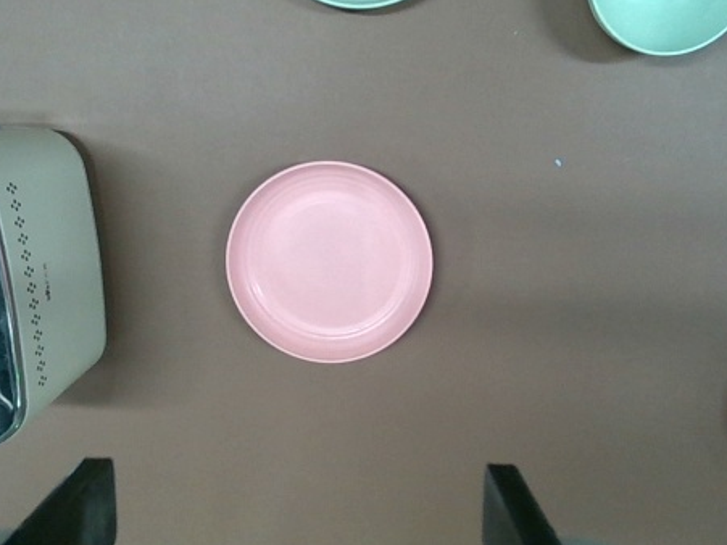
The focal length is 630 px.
will need to grip the pale pink plate, how wide is it
a) 33.9cm
b) 20.1cm
b
